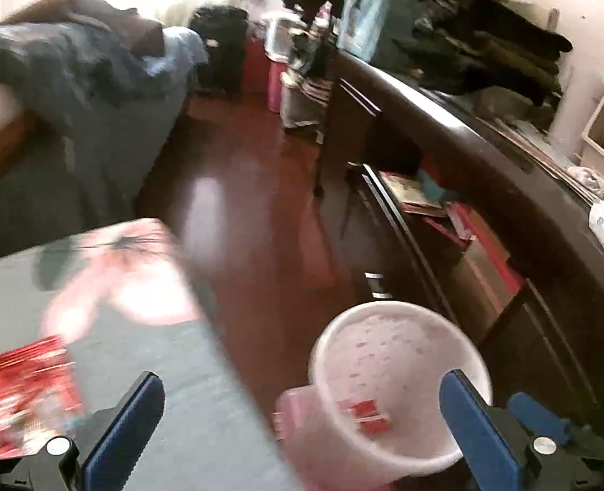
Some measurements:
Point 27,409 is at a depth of 5.9 in.
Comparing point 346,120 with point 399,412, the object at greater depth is point 346,120.
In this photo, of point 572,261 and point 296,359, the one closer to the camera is point 572,261.
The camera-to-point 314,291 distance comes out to 42.2 in.
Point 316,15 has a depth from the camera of 54.2 in.
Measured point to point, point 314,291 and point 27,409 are 37.4 in apart.
